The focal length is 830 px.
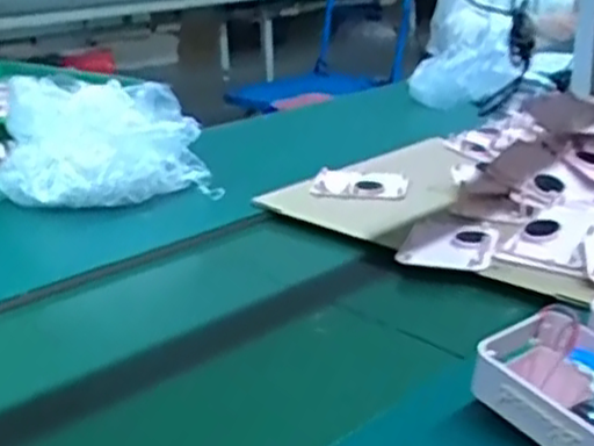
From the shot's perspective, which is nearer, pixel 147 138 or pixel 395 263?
pixel 395 263

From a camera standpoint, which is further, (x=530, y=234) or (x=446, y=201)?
(x=446, y=201)

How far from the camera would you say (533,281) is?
2.714 feet

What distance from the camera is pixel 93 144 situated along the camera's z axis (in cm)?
108.6

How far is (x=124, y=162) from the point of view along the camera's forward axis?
108.1 cm

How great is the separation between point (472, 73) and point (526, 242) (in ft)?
2.497

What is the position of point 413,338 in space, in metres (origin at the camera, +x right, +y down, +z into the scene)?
(0.106, 0.105, 0.755)

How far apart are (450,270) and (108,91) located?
55.0 centimetres

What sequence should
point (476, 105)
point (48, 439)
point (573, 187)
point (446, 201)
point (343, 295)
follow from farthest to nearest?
point (476, 105) → point (446, 201) → point (573, 187) → point (343, 295) → point (48, 439)

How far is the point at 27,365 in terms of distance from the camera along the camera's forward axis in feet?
2.735

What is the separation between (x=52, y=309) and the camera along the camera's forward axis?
85.3cm

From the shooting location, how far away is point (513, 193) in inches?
39.61

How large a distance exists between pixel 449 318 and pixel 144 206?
0.470 meters

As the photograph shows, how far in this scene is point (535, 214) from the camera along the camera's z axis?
3.127ft

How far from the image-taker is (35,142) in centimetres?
108.0

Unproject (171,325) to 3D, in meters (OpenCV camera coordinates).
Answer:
(-0.145, 0.118, 0.947)

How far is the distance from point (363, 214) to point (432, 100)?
2.019ft

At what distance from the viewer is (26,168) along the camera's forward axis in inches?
42.64

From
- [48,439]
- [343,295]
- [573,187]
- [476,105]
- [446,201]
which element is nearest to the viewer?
[48,439]

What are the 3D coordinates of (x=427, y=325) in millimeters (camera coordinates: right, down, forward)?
(119, 94, 759)

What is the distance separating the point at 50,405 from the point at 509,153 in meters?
0.644

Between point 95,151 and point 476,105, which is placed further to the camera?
point 476,105

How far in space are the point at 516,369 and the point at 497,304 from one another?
0.682 feet
